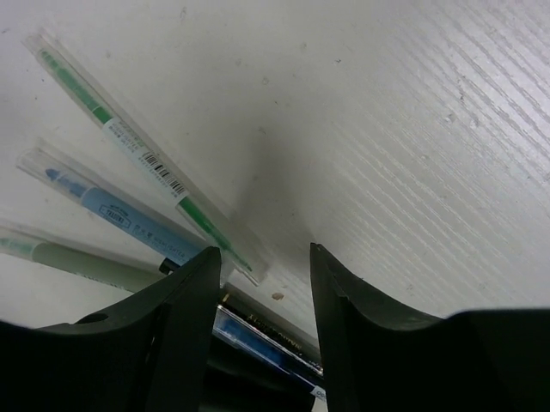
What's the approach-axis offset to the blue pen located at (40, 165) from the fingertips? 5.0 cm
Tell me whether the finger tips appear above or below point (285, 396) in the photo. above
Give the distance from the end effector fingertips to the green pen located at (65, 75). 12.5 cm
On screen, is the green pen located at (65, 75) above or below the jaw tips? above
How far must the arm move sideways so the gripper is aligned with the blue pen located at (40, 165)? 11.8 cm to the left
